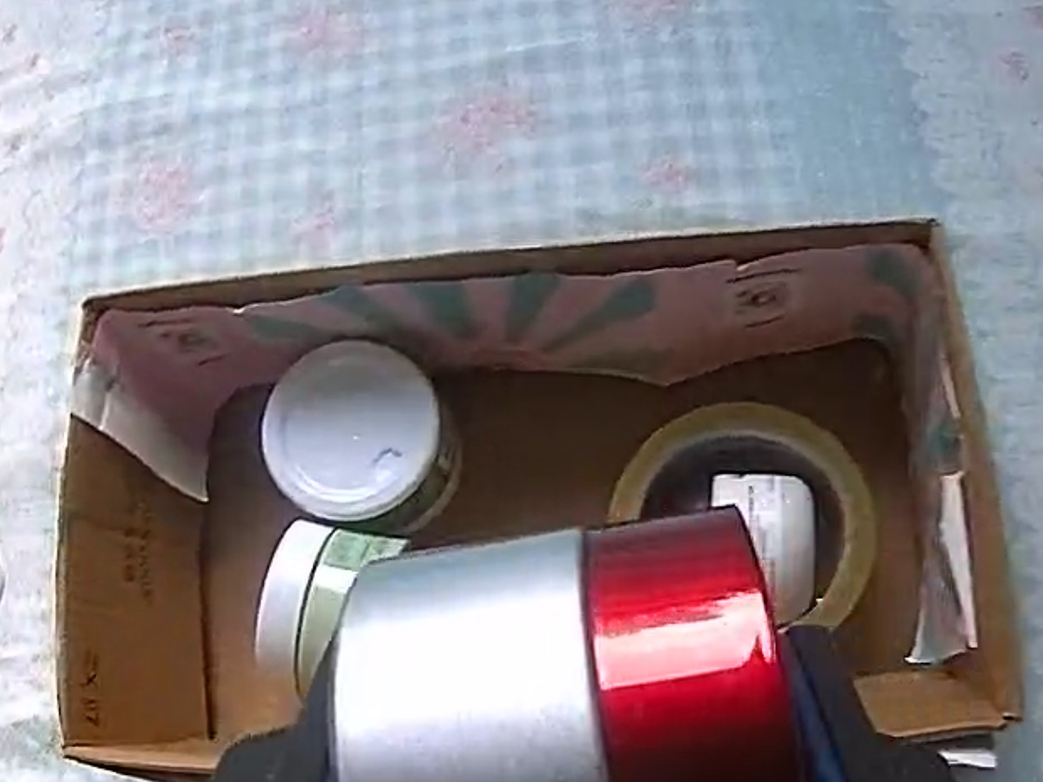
Seen from the camera, does reaching the white-lidded jar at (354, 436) from its right put the hand between the tape roll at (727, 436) and the white-lidded jar?
A: no B: yes
B
Suppose a fan blew on the tape roll from the side that faces the centre of the picture. Which way would it get pushed, right or left?
A: left B: right
B
